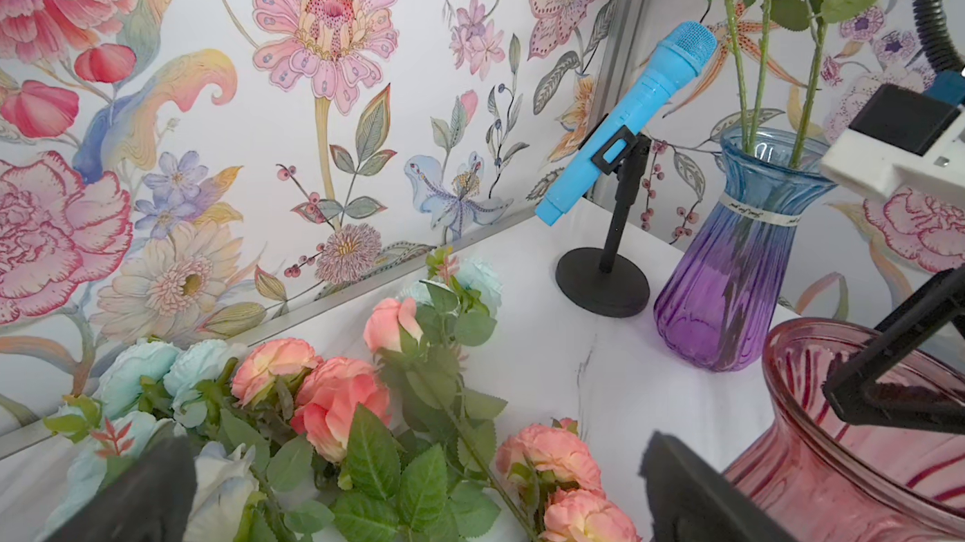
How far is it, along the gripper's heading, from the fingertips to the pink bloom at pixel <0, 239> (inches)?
9.3 in
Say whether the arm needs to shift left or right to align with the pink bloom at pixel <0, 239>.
Left
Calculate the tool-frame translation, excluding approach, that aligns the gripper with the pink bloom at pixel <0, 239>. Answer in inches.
12.4 in left; 3.6 in down
